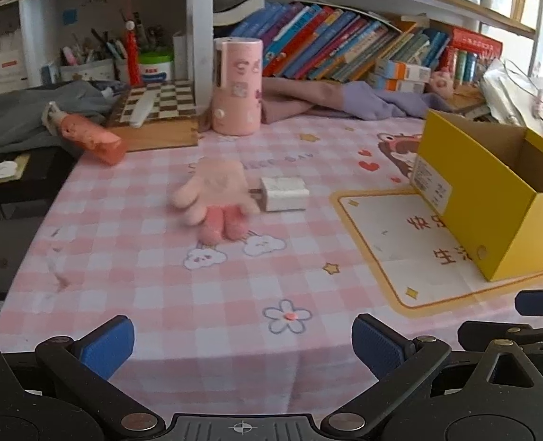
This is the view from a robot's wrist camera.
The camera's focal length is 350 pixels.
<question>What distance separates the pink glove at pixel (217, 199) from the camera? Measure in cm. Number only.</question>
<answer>39.2</answer>
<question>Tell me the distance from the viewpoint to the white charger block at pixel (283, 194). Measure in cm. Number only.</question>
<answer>39.5</answer>
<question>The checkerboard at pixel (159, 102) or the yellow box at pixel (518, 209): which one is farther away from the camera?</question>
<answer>checkerboard</answer>
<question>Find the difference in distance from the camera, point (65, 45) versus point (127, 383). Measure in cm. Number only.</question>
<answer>49.4</answer>
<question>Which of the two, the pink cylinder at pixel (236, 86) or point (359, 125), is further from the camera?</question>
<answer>point (359, 125)</answer>
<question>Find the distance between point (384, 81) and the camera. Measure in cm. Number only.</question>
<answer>76.1</answer>
